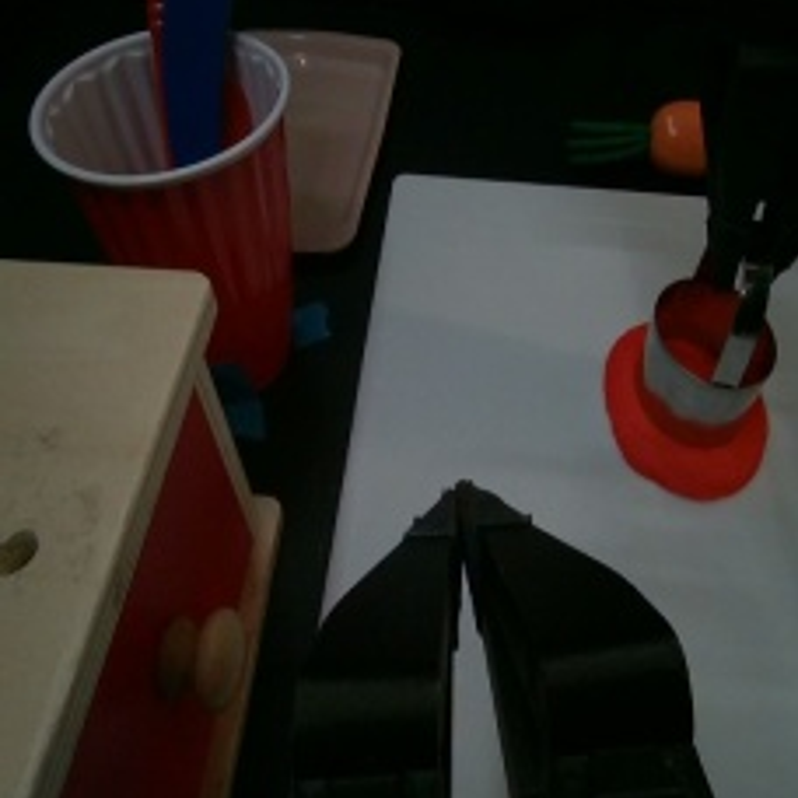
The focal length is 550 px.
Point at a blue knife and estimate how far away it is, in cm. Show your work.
Position in the image: (187, 26)
Edge pixels: (164, 65), (227, 69)
Apparent span = sqrt((227 - 164)^2 + (69 - 65)^2) = 63 px
True span: about 2.5 cm
Depth = focal length * true span / apparent span = 550 * 2.5 / 63 = 21.8 cm
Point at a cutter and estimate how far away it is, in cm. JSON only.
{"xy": [708, 355], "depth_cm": 24.8}
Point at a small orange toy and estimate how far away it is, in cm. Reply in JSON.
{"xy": [673, 131], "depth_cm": 35.8}
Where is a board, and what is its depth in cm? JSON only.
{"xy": [561, 449], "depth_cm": 26.6}
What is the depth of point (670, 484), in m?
0.253
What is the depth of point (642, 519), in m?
0.248
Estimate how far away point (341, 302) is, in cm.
31.7
